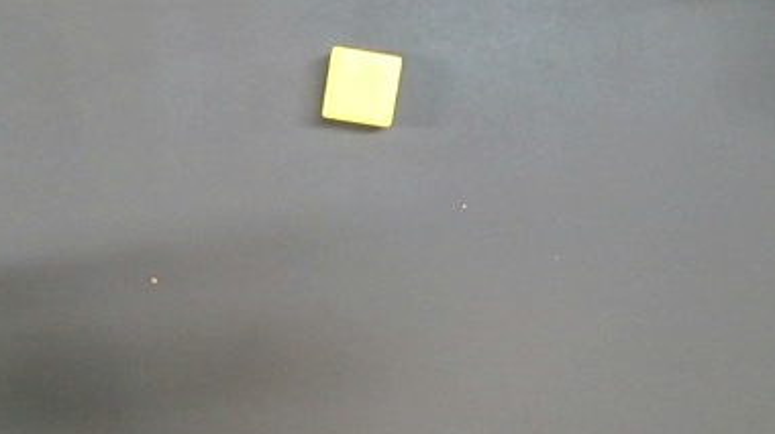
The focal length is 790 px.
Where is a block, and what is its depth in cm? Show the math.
Position in the image: (362, 86)
Edges: (356, 127), (367, 49)
Size in pixels = √((367 - 356)² + (127 - 49)²) = 79 px
Real size ≈ 5.4 cm
Depth = focal length × real size / size in pixels = 790 × 5.4 / 79 = 54.0 cm
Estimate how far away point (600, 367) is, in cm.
62.1
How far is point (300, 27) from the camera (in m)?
0.585
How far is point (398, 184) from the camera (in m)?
0.602
